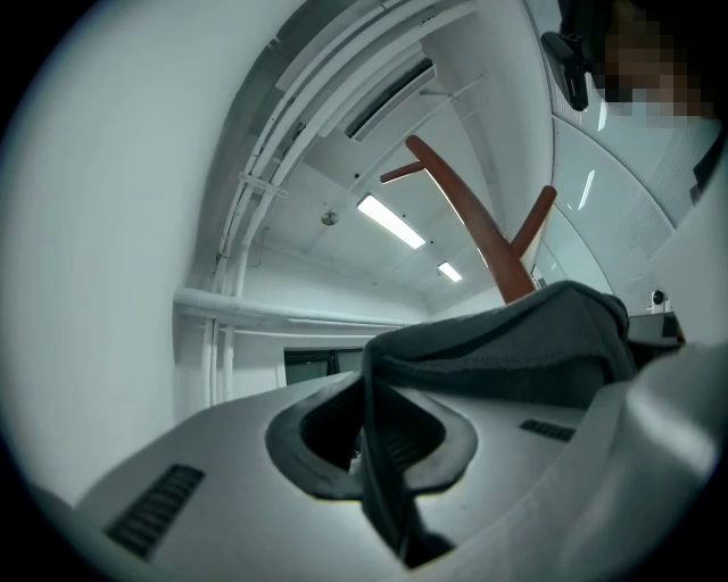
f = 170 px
How much is the distance from the surface at (269, 282) to the surface at (354, 268)? Report lengths in metres.
Answer:
about 1.61 metres
Please report the distance between the lens and the surface at (263, 307). Report lengths in metres.
Answer:
about 1.34 metres
Which object lies further away from the lens, the surface at (354, 268) or the surface at (339, 239)?
Answer:
the surface at (354, 268)
What's the camera's distance to the surface at (269, 282)? Report lengths in metres.
Answer:
about 1.83 metres
